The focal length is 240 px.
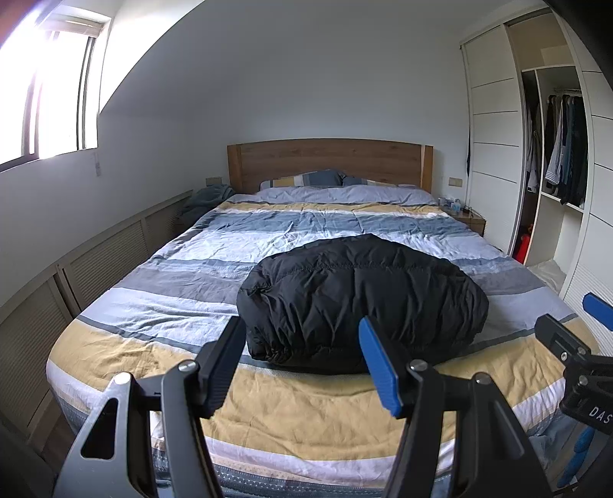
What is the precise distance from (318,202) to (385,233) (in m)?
0.694

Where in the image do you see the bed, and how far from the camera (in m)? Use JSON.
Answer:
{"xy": [268, 406], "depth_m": 0.335}

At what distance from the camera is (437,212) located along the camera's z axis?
1377 mm

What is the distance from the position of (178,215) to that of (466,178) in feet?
9.022

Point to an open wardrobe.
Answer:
(556, 153)

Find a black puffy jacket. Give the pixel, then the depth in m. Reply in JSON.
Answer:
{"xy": [360, 295], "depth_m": 0.387}

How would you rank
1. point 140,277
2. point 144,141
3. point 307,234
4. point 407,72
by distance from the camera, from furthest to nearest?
point 407,72
point 144,141
point 307,234
point 140,277

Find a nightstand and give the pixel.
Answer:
[466,218]

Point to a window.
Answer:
(50, 92)

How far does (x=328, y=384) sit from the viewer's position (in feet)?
1.231

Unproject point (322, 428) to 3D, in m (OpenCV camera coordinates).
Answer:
(0.028, 0.265, 0.296)

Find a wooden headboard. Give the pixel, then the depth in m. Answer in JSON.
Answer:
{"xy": [330, 161], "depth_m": 1.850}

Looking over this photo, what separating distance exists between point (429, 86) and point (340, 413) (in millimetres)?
2437

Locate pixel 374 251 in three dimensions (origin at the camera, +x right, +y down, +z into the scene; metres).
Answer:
(0.143, -0.013, 0.465)

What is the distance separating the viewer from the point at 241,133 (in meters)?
1.811

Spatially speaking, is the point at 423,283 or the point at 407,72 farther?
the point at 407,72

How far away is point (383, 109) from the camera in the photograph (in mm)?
1660

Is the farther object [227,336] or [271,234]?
[271,234]

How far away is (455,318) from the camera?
359 millimetres

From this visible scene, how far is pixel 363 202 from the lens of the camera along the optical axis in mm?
1591

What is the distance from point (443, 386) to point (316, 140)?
200.4 centimetres

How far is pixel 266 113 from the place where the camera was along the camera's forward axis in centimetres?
173.5

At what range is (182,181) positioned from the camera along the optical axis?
1.873 meters
